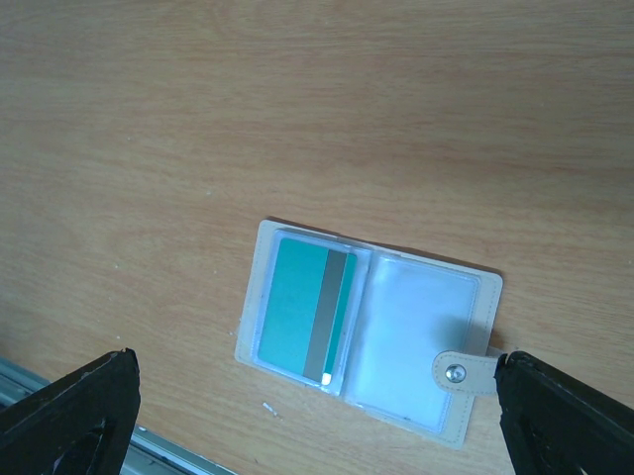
| the teal credit card located at <313, 274> len | 8.5 centimeters |
| the teal credit card located at <313, 274> depth | 25.2 centimeters |
